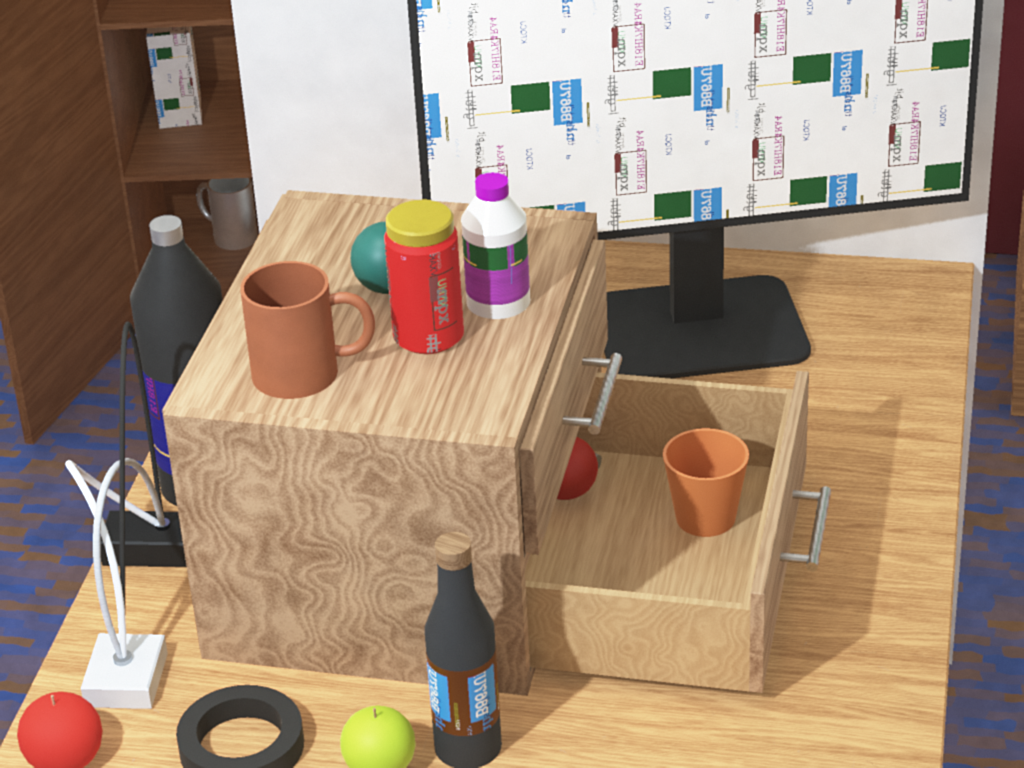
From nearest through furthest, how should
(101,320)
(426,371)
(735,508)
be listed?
(426,371) → (735,508) → (101,320)

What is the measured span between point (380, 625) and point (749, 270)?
774mm

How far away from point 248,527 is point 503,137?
556mm

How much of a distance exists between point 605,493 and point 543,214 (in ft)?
0.944

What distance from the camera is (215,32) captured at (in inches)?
153.44

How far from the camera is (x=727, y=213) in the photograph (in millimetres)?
2611

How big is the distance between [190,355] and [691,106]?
580 mm

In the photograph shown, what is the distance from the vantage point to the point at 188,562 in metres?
2.226

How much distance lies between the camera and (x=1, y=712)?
10.303 feet

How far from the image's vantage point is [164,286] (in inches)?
92.14

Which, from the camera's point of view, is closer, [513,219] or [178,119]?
[513,219]

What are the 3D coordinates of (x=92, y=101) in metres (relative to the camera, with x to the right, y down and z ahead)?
(-0.612, -0.412, 3.586)

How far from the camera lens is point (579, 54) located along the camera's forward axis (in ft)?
8.134

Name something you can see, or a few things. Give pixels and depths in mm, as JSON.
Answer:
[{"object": "monitor", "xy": [698, 136], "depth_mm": 2552}, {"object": "cup", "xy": [705, 479], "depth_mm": 2325}]

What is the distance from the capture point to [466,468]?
2094 mm

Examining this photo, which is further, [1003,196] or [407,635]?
[1003,196]

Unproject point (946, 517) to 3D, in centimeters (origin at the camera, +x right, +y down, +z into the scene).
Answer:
(42.7, 13.1, 241.5)

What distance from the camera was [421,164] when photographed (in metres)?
2.529
